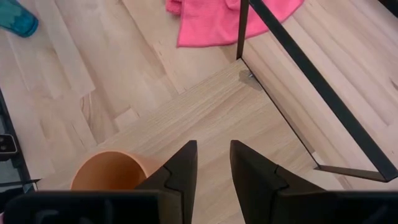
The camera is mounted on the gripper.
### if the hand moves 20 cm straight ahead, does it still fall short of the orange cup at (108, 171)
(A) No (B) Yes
A

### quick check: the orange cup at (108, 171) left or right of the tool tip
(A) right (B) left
B

